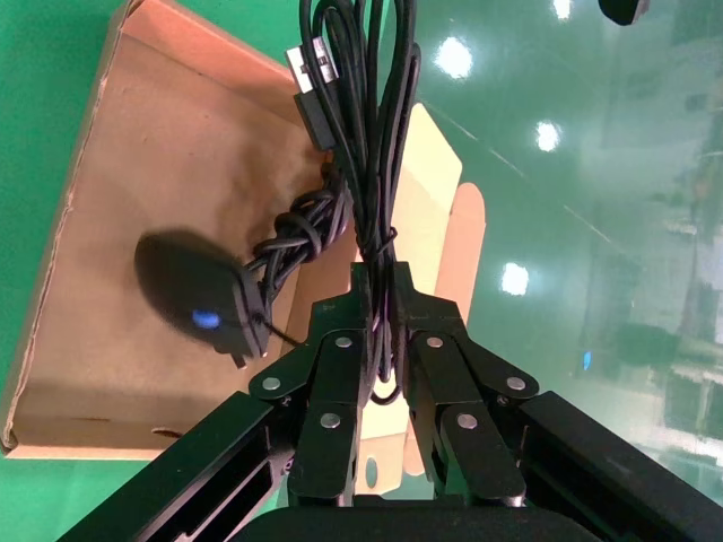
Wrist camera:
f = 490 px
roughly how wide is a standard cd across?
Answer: about 12 cm
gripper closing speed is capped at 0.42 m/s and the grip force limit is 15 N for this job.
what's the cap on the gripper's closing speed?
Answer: it's capped at 0.42 m/s.
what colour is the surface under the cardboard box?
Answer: it's green.
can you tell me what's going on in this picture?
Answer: a black gripper is holding a bundle of black cables with a usb plug, next to an open cardboard box with a black computer mouse over it, all above a shiny green surface.
Is the mouse located at x=192, y=296 nearer than 160 mm to the camera or not?
Answer: No.
